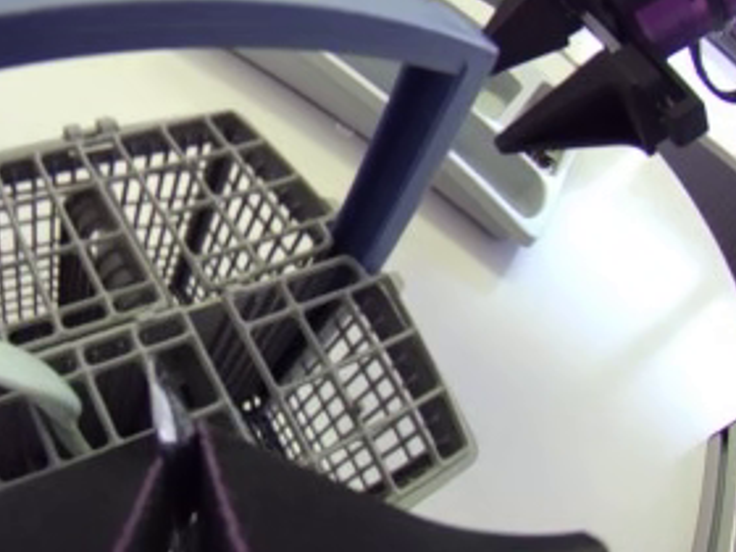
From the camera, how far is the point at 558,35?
334mm

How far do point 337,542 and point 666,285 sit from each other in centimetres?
57.0

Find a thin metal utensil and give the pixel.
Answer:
[164,408]

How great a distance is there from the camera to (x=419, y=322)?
360mm

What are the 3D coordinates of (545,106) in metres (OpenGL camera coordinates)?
(0.090, 0.080, -0.276)

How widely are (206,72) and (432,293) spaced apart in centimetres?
24.0

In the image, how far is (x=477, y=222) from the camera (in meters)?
0.446

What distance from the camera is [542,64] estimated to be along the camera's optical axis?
745 mm

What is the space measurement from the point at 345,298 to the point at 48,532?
0.139 meters

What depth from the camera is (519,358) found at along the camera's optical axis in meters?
0.380

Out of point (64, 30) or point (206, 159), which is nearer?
point (64, 30)

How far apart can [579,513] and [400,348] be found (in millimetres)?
224

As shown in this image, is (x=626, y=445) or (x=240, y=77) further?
(x=240, y=77)

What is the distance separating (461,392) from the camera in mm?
341

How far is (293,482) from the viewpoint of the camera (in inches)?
2.83

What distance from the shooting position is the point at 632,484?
1.185 feet

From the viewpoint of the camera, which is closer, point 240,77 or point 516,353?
point 516,353

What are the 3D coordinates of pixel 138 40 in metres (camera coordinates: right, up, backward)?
(-0.027, 0.029, -0.065)
